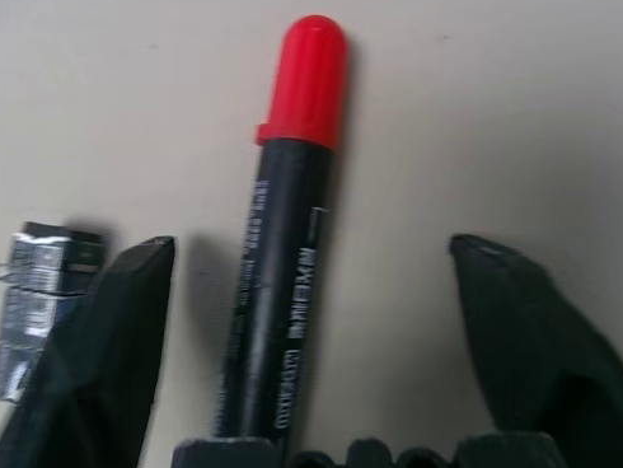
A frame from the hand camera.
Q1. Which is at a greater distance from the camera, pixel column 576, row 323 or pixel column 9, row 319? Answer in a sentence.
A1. It's pixel column 9, row 319.

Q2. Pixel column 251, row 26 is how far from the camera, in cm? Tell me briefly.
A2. 12.8 cm.

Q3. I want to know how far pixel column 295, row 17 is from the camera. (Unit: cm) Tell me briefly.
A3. 12.8 cm.

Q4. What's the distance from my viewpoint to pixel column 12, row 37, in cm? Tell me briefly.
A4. About 13.4 cm.

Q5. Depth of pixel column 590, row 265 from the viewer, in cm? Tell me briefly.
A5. Estimated at 11.6 cm.

